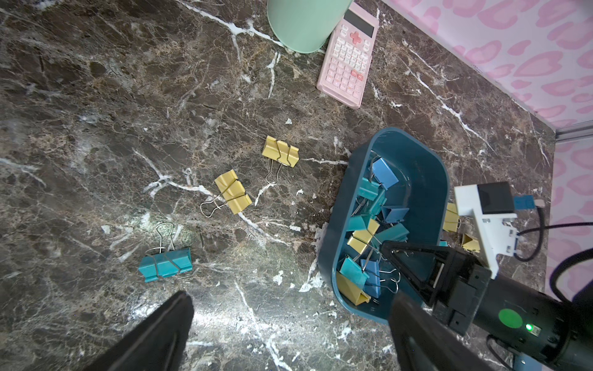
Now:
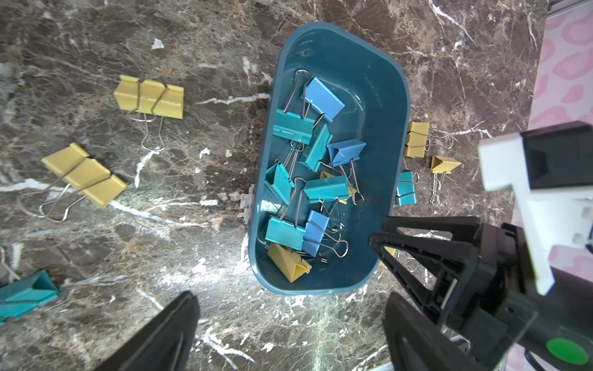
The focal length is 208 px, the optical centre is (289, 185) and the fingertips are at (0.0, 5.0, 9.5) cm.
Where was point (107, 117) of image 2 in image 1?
[251, 157]
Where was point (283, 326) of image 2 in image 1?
[328, 355]
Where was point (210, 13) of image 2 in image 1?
[320, 109]
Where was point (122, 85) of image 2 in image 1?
[268, 141]
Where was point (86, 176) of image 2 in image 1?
[235, 191]
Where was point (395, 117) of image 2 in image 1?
[437, 195]
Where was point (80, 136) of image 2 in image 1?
[234, 165]
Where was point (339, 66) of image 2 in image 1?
[397, 153]
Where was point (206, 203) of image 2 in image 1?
[293, 228]
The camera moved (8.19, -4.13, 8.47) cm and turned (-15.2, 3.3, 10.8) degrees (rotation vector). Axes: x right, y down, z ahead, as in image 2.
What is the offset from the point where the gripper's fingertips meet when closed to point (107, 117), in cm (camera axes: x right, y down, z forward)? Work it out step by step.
Same point in image 1: (251, 157)
Lens distortion: small
Corrected for the turn = (251, 157) rotated by (15.2, -3.3, -10.8) degrees = (225, 107)
Disparity in x = 225 - 107 = 118 px
Pixels from centre = 225 - 289 = -64 px
Depth = (focal length · move right - pixels from centre · move ahead) / disparity = (208 · 8.19 - (-64) · 8.47) / 118 = (1703.52 - (-542.08)) / 118 = 2245.6 / 118 = 19.0 cm
Right of the camera ≈ -16.7 cm
Down from the camera ≈ -5.8 cm
Offset = (right, down, depth) - fingertips = (-16.7, -5.8, 19.0) - (0.0, 5.0, 9.5) = (-16.7, -10.8, 9.5) cm
Between the fingers? no
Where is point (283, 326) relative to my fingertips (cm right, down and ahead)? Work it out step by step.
Same point in image 1: (328, 355)
Lens distortion: small
Corrected for the turn = (328, 355) rotated by (15.2, -3.3, -10.8) degrees = (332, 270)
Disparity in y = 270 - 326 = -56 px
Pixels from centre = 270 - 185 = 85 px
Depth = (focal length · move down - pixels from centre · move ahead) / disparity = (208 · (-4.13) - 85 · 8.47) / (-56) = (-859.04 - 719.95) / (-56) = -1578.99 / (-56) = 28.2 cm
Right of the camera ≈ -0.8 cm
Down from the camera ≈ 17.9 cm
Offset = (right, down, depth) - fingertips = (-0.8, 17.9, 28.2) - (0.0, 5.0, 9.5) = (-0.8, 12.9, 18.7) cm
Between the fingers? no
